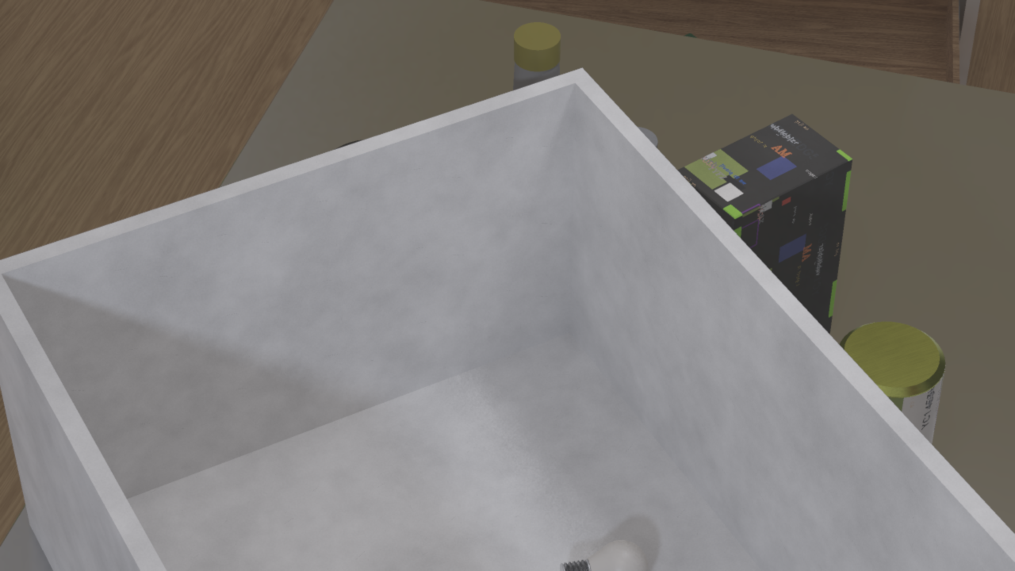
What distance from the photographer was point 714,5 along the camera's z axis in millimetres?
3114

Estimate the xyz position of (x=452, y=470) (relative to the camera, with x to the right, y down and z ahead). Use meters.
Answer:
(-0.036, 0.121, 1.495)

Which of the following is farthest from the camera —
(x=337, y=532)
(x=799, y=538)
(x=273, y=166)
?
(x=273, y=166)

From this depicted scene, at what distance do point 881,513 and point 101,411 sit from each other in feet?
1.59

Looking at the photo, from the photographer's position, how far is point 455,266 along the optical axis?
149.3 centimetres

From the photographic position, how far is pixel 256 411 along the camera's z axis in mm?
1485

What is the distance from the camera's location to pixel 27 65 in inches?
127.08

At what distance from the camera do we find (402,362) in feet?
5.00

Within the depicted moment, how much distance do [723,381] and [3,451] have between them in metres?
1.48

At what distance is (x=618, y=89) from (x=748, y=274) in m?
0.51

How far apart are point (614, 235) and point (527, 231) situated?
67 millimetres

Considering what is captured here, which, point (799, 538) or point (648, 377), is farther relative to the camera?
point (648, 377)

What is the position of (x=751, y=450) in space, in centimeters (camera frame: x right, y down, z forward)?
(14.7, 10.0, 138.8)

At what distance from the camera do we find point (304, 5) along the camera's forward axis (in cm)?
333.2

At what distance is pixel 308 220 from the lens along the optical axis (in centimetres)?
140.5

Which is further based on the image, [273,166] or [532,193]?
[273,166]

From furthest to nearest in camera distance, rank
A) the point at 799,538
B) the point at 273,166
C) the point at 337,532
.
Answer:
the point at 273,166
the point at 337,532
the point at 799,538

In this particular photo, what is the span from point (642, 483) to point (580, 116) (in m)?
0.24

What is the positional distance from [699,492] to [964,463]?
178 mm

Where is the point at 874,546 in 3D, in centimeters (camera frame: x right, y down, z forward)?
(20.5, 14.6, 128.4)

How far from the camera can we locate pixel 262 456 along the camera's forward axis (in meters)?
1.50

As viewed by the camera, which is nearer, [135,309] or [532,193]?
[135,309]

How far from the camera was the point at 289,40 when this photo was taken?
3.27m
